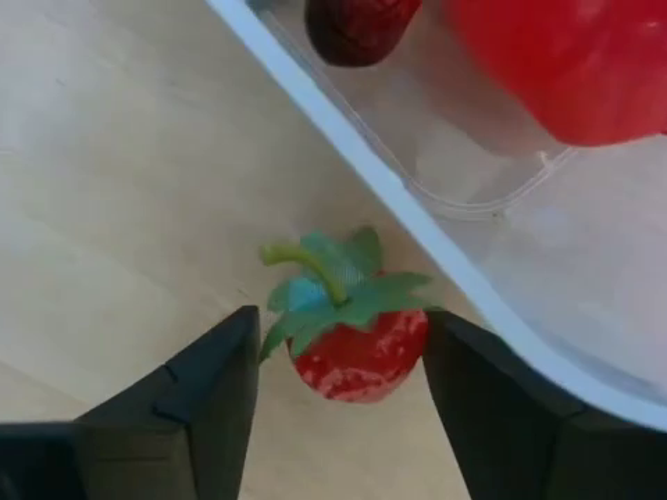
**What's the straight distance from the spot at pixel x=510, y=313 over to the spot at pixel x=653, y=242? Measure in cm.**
3.9

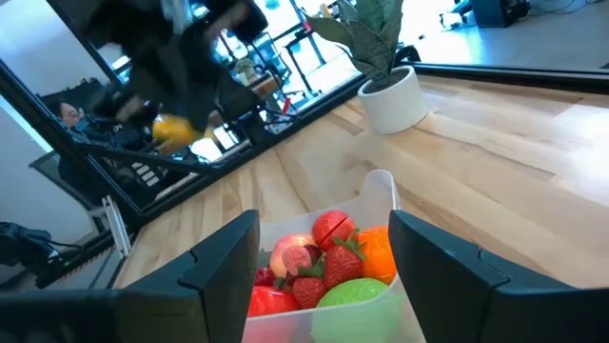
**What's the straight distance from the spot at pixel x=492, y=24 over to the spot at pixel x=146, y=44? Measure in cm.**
380.6

